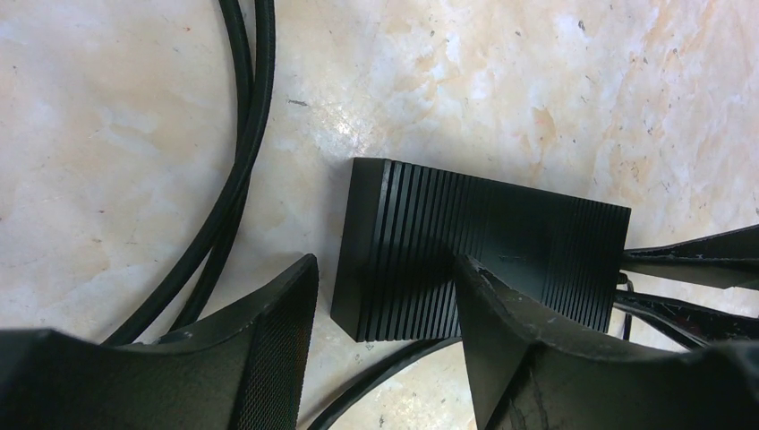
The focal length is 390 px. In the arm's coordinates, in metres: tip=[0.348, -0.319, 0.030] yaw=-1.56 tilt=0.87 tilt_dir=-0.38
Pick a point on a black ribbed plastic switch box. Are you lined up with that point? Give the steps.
Black ribbed plastic switch box: pixel (428, 214)
Spot straight below the gripper: (385, 265)
Gap right in the image: about 0.012 m
Gap up in the image: about 0.020 m
Image right, in the arm's axes = (cos(yaw), sin(yaw)) = (cos(-1.56), sin(-1.56)) = (0.011, -1.000)
Image up, in the arm's axes = (-sin(yaw), cos(yaw)) = (1.000, 0.011)
Move = gap right * image right + gap up * image up = 0.012 * (0.011, -1.000) + 0.020 * (1.000, 0.011) = (0.020, -0.012) m
New position = tip + move = (0.348, -0.319) + (0.020, -0.012) = (0.368, -0.331) m
Length of the move = sqrt(0.020^2 + (-0.012)^2) = 0.023 m
Lined up (within 0.02 m)? 0.023 >= 0.02, so no
